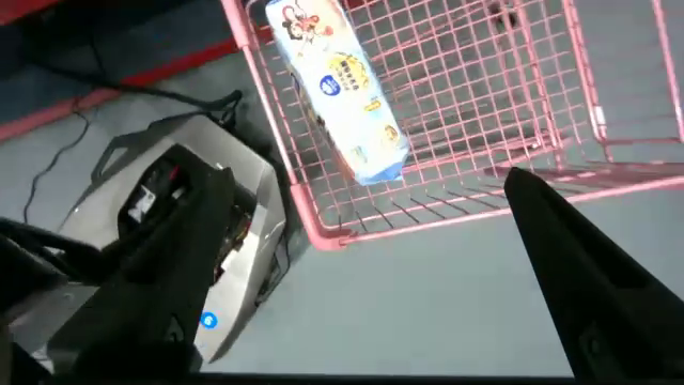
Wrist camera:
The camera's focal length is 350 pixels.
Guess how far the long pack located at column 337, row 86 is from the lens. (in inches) 14.6 inches.
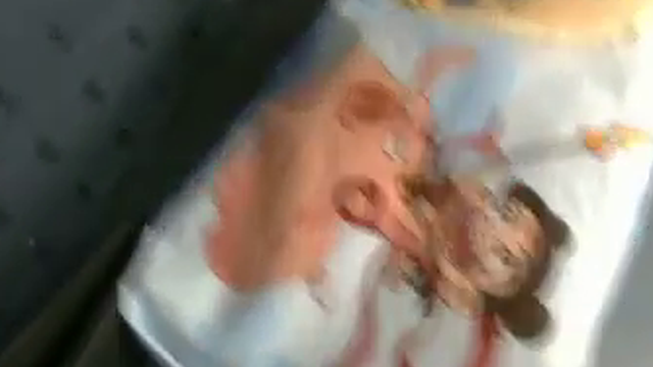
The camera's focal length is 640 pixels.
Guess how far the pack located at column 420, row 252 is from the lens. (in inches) 3.7 inches.
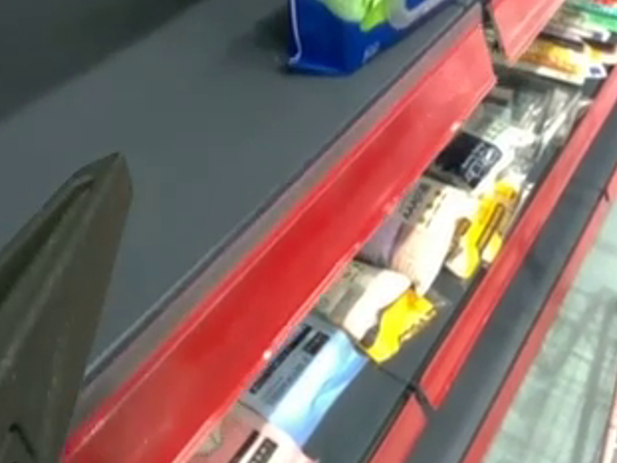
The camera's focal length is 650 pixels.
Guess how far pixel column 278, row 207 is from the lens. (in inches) 10.2 inches.
